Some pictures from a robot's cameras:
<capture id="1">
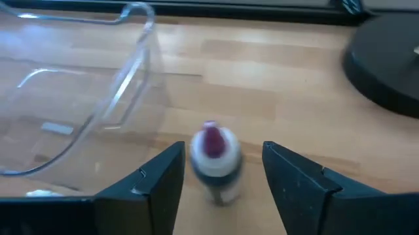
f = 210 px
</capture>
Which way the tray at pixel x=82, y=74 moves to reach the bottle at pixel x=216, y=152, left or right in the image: right.
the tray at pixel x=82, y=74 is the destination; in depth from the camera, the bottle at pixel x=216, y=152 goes farther
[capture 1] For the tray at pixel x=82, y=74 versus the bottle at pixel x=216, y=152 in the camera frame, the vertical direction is up.
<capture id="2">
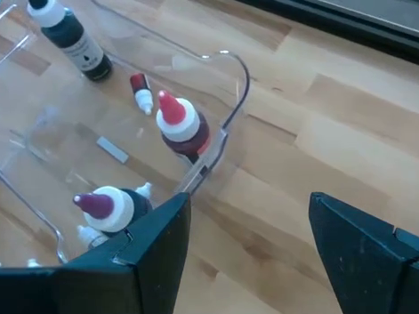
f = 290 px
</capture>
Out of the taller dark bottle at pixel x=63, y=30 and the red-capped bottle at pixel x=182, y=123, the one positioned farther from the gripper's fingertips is the taller dark bottle.
